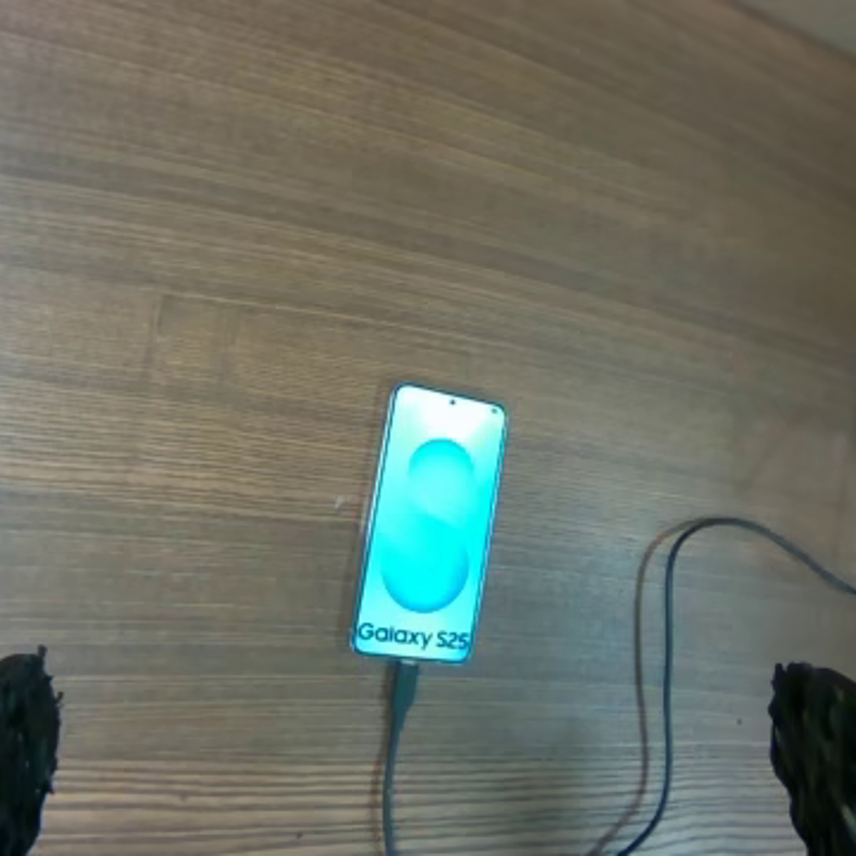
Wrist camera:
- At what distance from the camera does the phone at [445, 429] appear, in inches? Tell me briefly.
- The camera sees the phone at [445, 429] at a depth of 16.7 inches.
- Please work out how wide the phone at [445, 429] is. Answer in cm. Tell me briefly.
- To grasp the phone at [445, 429], the gripper must open about 6.9 centimetres.
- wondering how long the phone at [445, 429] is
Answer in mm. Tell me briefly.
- From one end to the other, the phone at [445, 429] is roughly 144 millimetres.
